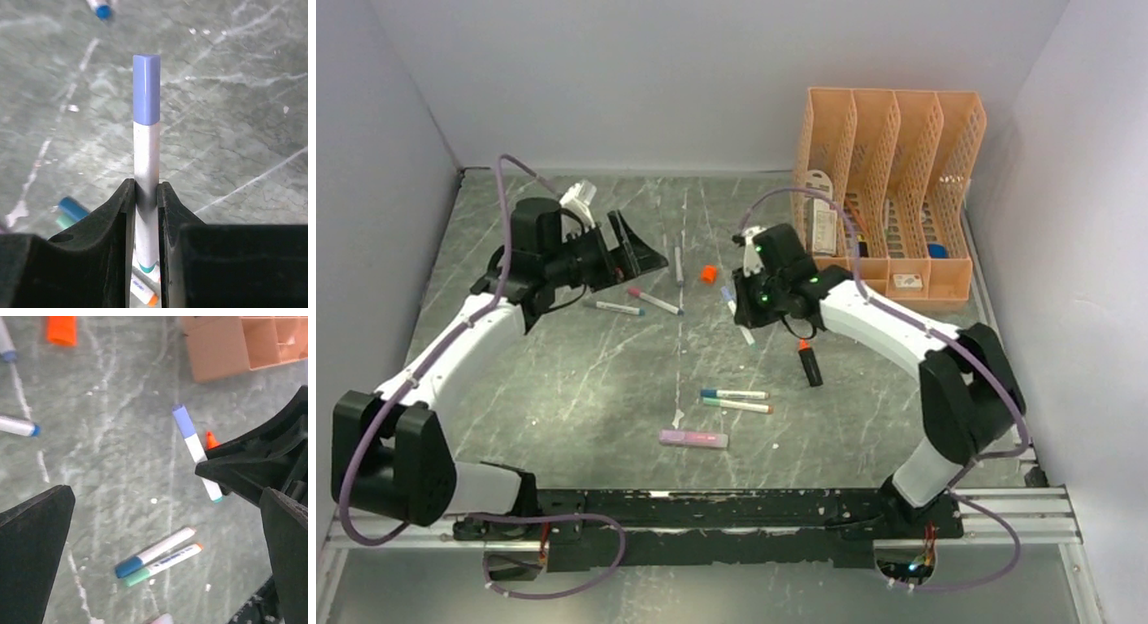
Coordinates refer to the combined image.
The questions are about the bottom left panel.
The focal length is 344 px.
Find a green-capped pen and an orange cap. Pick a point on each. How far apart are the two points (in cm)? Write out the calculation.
Green-capped pen: at (163, 564), depth ≈ 40.7 cm
Orange cap: at (60, 325), depth ≈ 32.2 cm
Gap across the image ≈ 26.9 cm
Depth gap = 40.7 - 32.2 = 8.5 cm
Distance = √(gap across the image² + depth gap²) = √(26.9² + 8.5²) = 28.2 cm
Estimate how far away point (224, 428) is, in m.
0.52
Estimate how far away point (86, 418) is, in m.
0.35
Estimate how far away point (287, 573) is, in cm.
11.2
